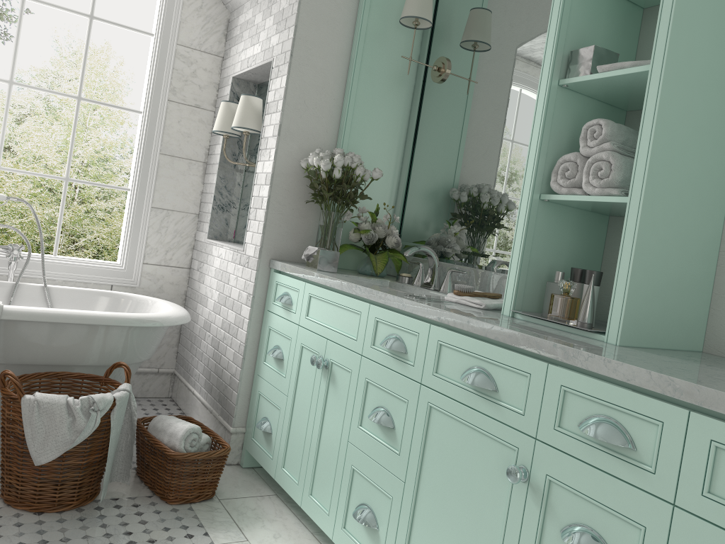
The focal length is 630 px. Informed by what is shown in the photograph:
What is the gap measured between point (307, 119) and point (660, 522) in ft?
8.61

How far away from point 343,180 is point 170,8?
196 centimetres

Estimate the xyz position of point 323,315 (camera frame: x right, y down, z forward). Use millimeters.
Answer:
(-175, 318, 2848)

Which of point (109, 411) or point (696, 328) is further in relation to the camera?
point (109, 411)

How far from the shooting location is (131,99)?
8.90 m

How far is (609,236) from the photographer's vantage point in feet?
8.04

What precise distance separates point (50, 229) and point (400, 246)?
680cm

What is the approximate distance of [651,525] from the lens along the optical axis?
55.5 inches

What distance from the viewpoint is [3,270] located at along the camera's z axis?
383 centimetres

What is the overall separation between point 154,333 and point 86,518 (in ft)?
3.39

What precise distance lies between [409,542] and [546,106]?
1.58 metres

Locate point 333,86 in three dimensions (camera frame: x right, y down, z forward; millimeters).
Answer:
(-161, -890, 3519)

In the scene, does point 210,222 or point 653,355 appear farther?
point 210,222

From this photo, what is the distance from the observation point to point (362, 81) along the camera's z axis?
3542mm

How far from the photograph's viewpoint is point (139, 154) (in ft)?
13.7

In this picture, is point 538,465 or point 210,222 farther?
point 210,222

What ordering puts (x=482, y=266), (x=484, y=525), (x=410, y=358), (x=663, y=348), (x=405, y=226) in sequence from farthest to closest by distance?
(x=405, y=226) > (x=482, y=266) > (x=410, y=358) > (x=663, y=348) > (x=484, y=525)

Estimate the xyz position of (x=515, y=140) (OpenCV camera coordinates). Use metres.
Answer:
(0.72, -0.50, 2.96)

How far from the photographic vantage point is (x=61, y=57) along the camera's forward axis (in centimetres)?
841

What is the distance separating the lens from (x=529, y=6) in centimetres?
300

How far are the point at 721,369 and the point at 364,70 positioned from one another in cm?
247

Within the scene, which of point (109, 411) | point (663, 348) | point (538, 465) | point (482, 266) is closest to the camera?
point (538, 465)

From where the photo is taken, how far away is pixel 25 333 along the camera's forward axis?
9.81ft
